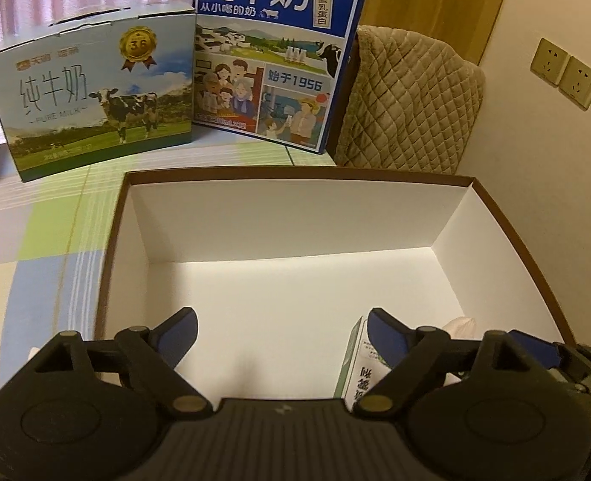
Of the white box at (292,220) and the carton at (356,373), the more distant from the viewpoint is the white box.
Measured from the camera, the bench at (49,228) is 29.8 centimeters away.
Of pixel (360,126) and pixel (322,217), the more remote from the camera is pixel (360,126).
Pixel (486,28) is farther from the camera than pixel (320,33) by 18.9 centimeters.
